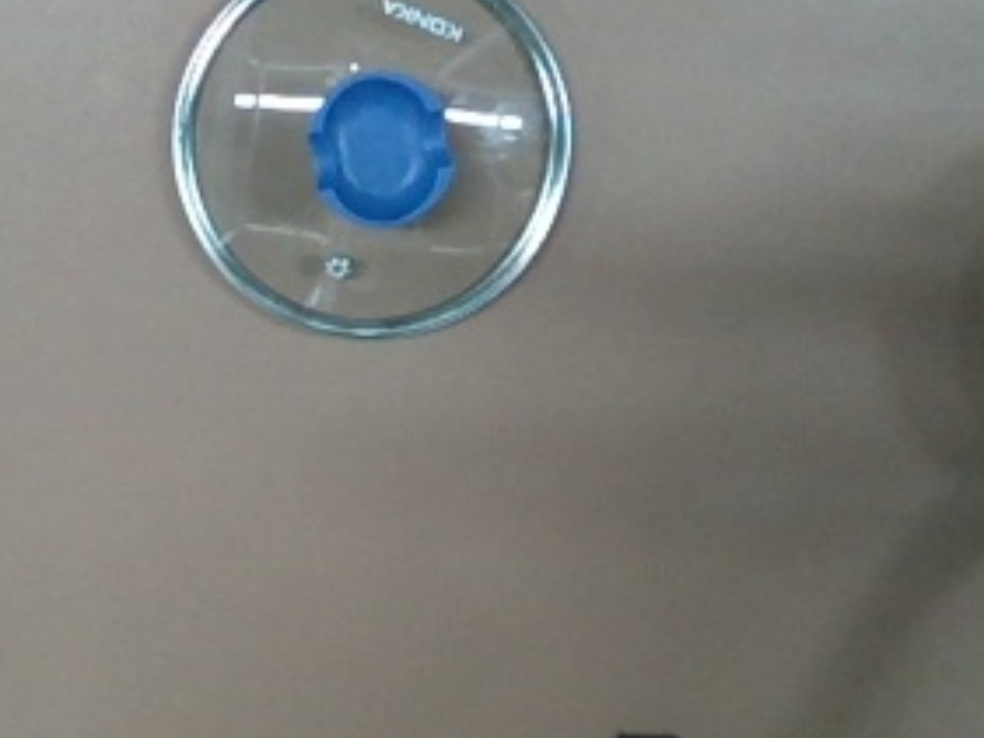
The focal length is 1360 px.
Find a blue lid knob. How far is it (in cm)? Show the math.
Location: (383, 162)
Edges: (371, 76), (392, 224)
Size in the image = √((392 - 371)² + (224 - 76)²) = 149 px
Actual size ≈ 6.0 cm
Distance from the camera = focal length × actual size / size in the image = 1360 × 6.0 / 149 = 54.8 cm
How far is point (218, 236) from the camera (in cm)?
60.3
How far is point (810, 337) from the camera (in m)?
0.62
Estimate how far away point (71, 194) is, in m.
0.60
